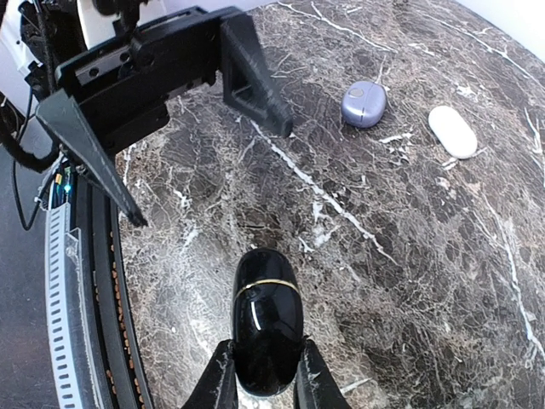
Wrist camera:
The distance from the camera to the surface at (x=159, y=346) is 23.0 cm.
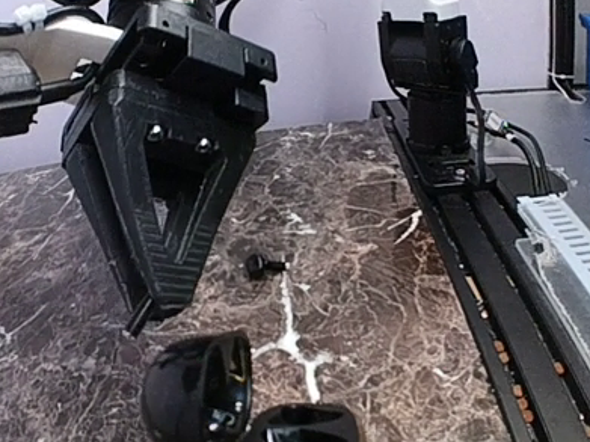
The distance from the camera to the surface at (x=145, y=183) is 18.2 cm.
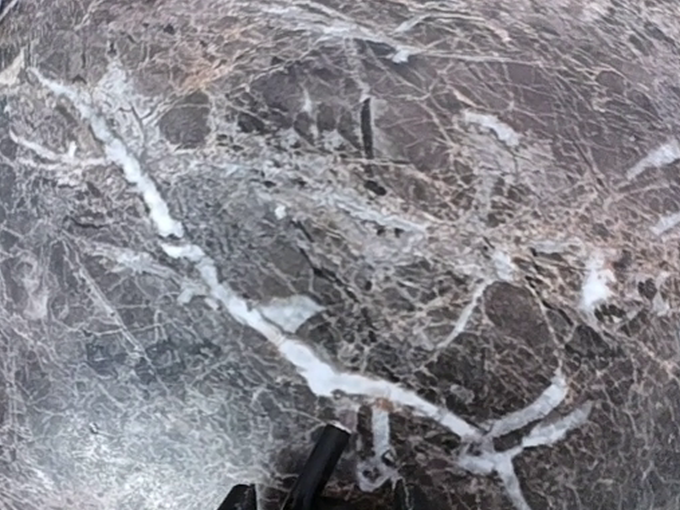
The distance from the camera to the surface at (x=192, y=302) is 10.8 cm.
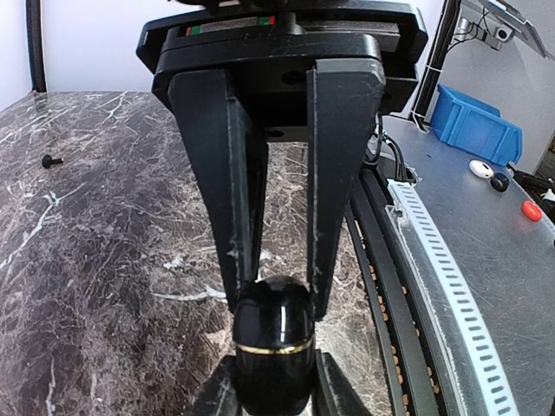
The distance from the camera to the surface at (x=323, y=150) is 7.8 cm.
